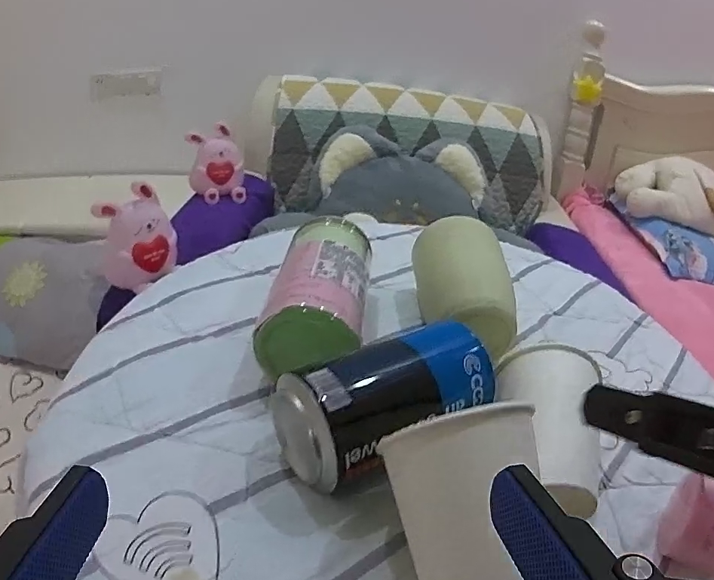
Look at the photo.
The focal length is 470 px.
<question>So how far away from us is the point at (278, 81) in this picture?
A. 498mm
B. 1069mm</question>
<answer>B.</answer>
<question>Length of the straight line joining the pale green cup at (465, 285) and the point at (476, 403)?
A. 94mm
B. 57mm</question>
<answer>A.</answer>
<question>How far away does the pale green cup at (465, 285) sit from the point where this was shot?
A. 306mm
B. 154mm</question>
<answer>A.</answer>
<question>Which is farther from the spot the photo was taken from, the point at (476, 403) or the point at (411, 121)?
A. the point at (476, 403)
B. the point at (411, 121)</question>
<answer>B.</answer>
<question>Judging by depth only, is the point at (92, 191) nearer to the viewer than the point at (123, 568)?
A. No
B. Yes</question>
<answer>A.</answer>
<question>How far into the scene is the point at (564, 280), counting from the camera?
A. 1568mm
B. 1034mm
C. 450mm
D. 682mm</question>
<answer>C.</answer>
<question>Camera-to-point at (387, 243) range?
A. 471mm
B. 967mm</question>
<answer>A.</answer>
